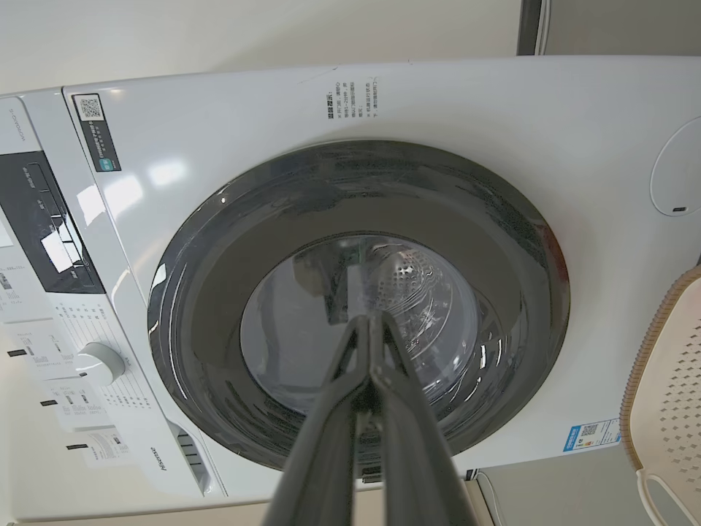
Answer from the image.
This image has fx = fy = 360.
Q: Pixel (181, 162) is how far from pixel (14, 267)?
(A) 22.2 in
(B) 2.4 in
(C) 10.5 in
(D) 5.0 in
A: C
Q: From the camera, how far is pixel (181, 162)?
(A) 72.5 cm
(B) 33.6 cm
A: B
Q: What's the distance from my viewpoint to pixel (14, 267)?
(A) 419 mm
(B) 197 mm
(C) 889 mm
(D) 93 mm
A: A
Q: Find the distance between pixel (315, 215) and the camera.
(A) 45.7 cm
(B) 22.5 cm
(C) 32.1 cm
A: C
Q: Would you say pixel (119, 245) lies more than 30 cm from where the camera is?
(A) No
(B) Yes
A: B
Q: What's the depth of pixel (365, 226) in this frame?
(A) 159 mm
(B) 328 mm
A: B
